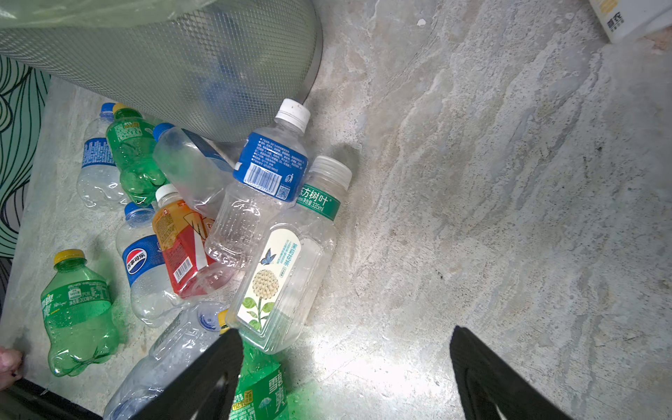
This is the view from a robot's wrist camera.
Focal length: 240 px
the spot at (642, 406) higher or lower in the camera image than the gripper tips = lower
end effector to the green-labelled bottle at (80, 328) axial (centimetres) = 13.9
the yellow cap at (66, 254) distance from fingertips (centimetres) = 44.9
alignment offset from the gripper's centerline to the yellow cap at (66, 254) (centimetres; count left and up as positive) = [38.2, -11.5]
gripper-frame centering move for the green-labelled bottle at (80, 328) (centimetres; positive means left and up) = [32.5, -17.0]
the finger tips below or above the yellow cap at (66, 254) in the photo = below
